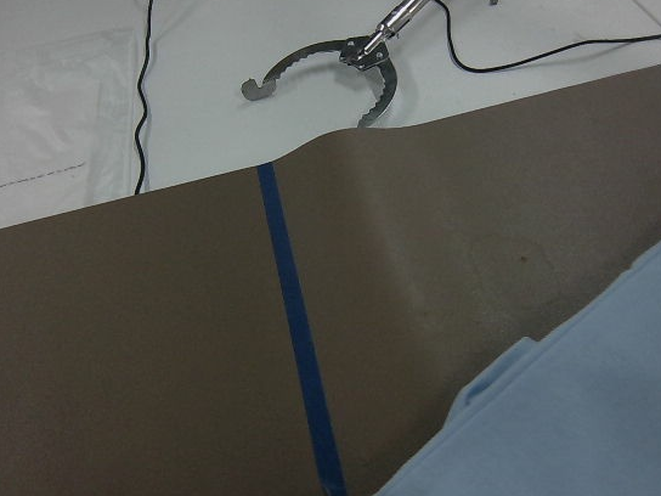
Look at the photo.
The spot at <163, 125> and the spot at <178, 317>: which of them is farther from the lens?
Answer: The spot at <163, 125>
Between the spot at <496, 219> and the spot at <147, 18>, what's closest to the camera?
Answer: The spot at <496, 219>
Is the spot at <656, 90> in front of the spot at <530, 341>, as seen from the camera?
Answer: No
